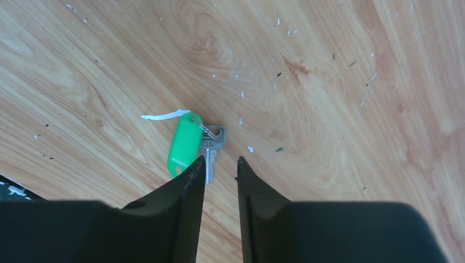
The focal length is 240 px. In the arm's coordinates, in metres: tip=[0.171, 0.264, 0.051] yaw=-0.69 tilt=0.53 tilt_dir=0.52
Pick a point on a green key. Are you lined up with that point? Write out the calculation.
Green key: at (188, 133)
Going straight down, the gripper lands at: (213, 140)
Error right in the picture: about -0.018 m
Error up in the picture: about 0.010 m
Picture right, in the arm's axes = (cos(yaw), sin(yaw)) = (cos(-0.69), sin(-0.69)) = (0.771, -0.637)
Picture up, in the arm's axes = (-sin(yaw), cos(yaw)) = (0.637, 0.771)
Move = error right * picture right + error up * picture up = -0.018 * (0.771, -0.637) + 0.010 * (0.637, 0.771) = (-0.008, 0.019) m
Goal = tip + move = (0.171, 0.264) + (-0.008, 0.019) = (0.163, 0.283) m
Length of the move = sqrt((-0.008)^2 + 0.019^2) = 0.021 m
Lined up (within 0.02 m)? 0.021 >= 0.02, so no
